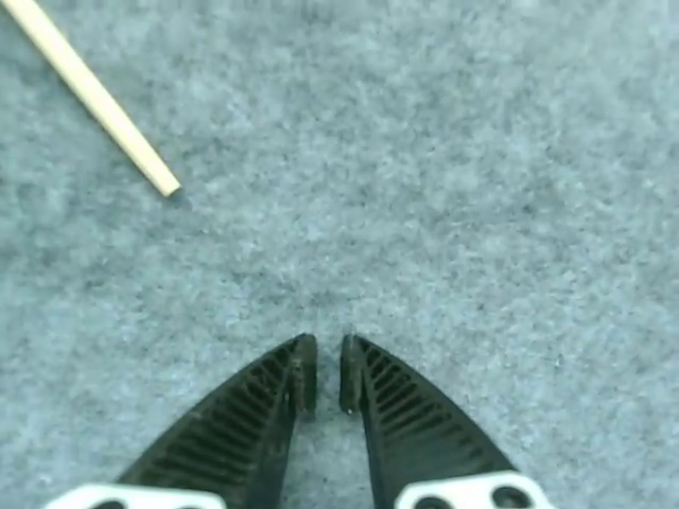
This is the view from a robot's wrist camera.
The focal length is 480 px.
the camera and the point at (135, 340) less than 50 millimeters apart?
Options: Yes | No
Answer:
No
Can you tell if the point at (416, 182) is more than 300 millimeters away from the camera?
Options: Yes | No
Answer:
No
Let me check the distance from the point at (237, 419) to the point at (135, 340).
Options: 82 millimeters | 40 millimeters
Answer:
40 millimeters
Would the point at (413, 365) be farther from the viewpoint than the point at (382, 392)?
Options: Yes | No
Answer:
Yes
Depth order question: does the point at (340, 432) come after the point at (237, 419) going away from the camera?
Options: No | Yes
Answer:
Yes
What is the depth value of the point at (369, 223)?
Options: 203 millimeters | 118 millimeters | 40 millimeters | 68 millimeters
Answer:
118 millimeters
